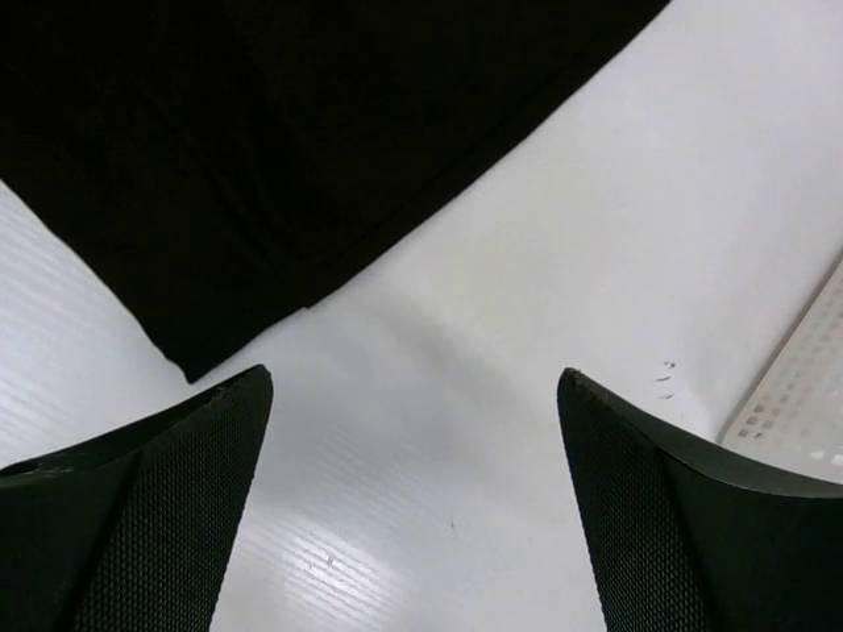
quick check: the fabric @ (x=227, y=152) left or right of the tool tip Left
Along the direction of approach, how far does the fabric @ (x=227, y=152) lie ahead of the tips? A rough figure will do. ~119mm
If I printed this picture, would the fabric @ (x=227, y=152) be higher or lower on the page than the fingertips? Higher
